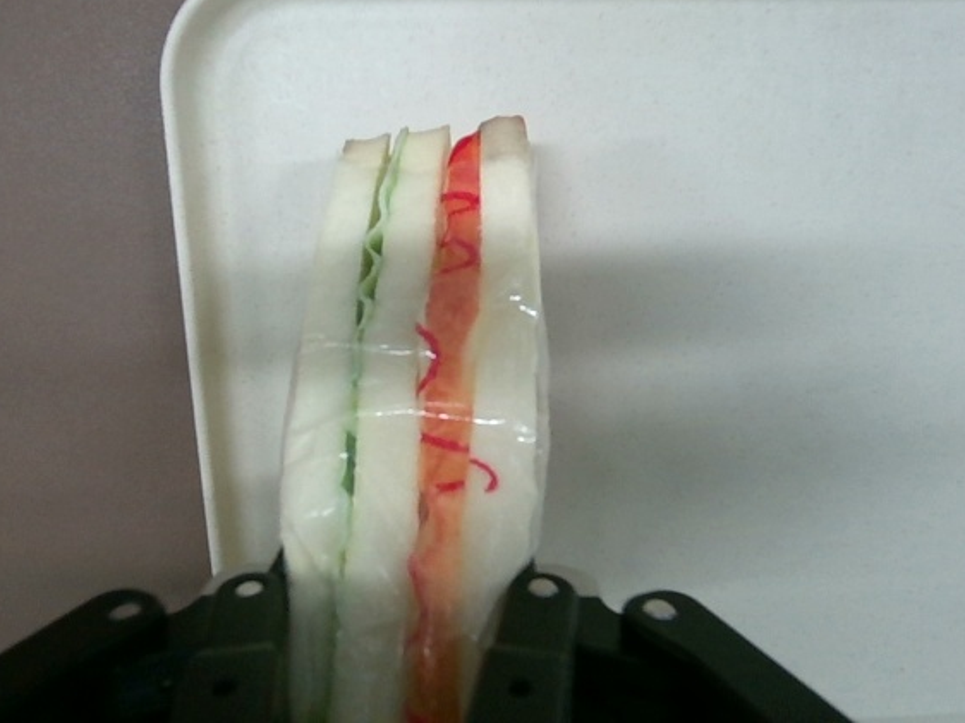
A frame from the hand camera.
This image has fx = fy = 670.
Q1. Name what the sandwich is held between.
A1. The black gripper jaws

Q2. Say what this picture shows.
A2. A black robotic gripper holds a plastic-wrapped sandwich above a white tray.

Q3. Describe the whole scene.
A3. A sandwich in clear wrapping is held between the two black jaws of a gripper, with its cut side showing pale bread, a green layer and an orange-red layer. Below it is an otherwise empty off-white tray with a rounded corner, resting on a brownish-grey surface.

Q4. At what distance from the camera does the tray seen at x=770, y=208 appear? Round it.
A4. 0.20 m

